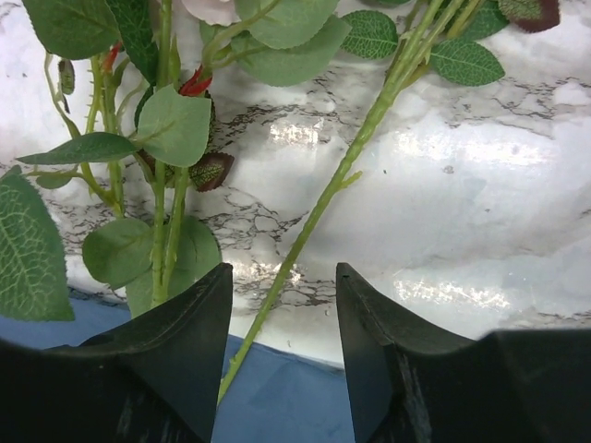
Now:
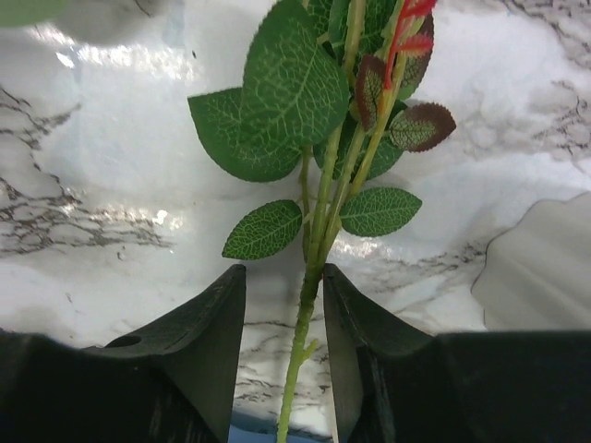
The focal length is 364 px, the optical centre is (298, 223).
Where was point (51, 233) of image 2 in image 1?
[282, 297]
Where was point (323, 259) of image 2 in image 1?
moved
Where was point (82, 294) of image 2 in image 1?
[298, 341]
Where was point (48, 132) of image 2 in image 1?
[286, 230]
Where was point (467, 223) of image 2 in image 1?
out of view
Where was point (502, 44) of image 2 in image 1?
out of view
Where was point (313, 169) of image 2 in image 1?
moved
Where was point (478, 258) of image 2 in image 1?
out of view
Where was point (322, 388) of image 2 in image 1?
hidden
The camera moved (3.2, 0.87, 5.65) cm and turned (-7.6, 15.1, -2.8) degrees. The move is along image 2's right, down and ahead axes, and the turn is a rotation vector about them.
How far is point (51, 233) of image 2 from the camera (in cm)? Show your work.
Match in image 1: (282, 297)
Lens distortion: small
With the camera's turn undone = (282, 297) rotated by (7.6, -15.1, 2.8) degrees = (181, 247)
Parallax in x = 181 - 51 = 130 px
Pixels from centre = 181 - 298 = -117 px
Depth = (focal length * move right - pixels from centre * move ahead) / parallax = (364 * 3.2 - (-117) * 5.65) / 130 = (1164.8 - (-661.05)) / 130 = 1825.85 / 130 = 14.0 cm
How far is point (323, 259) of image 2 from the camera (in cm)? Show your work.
Match in image 1: it moved, so can't triangulate
Estimated depth ≈ 14.2 cm
